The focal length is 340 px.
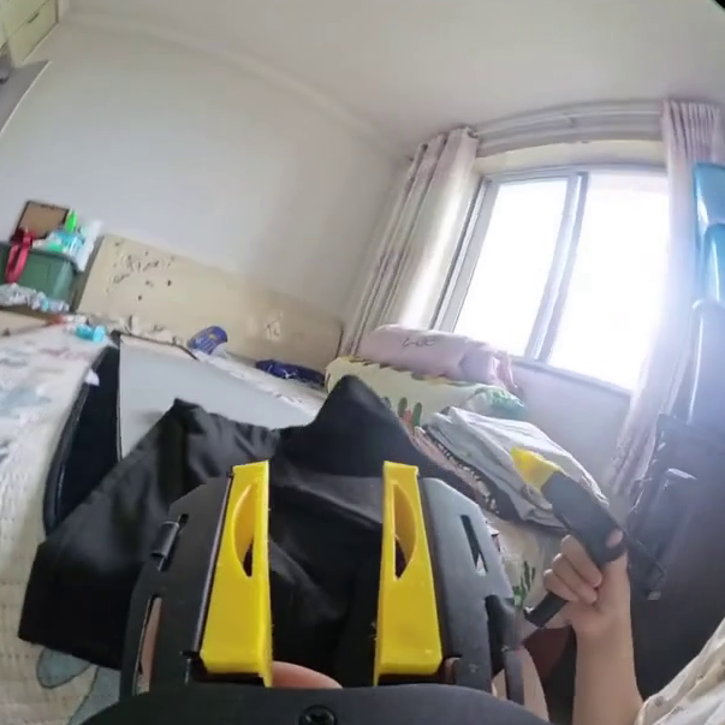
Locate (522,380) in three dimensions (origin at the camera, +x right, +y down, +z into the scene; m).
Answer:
(1.607, 0.111, 3.262)

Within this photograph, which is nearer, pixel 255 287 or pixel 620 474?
pixel 620 474

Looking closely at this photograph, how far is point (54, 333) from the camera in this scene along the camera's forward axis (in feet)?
6.171

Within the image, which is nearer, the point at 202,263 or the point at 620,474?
the point at 620,474

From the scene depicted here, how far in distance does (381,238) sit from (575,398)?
3.972 m

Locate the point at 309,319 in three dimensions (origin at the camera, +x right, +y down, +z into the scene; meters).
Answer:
(-0.814, -0.701, 5.380)

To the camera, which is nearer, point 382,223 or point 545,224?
point 545,224

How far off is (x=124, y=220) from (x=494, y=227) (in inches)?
199.35

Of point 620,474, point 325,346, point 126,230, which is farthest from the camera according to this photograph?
point 325,346

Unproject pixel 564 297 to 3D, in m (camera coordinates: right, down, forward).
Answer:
(2.286, -0.854, 3.591)

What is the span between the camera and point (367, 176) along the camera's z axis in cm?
564.0

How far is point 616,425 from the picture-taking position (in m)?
2.412

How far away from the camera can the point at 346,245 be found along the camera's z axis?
566.6 centimetres

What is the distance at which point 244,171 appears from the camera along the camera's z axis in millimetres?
4559

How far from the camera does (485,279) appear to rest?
4643mm

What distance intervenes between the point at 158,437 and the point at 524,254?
4.736 metres

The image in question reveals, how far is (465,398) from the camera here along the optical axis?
92.19 inches

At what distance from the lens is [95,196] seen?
11.344 ft

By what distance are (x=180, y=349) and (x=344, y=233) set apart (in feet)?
10.910

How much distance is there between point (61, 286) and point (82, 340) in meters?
1.944

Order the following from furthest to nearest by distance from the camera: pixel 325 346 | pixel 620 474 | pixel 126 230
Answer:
pixel 325 346 > pixel 126 230 > pixel 620 474

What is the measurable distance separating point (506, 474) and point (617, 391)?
6.784 ft

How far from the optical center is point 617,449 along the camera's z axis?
7.089 ft
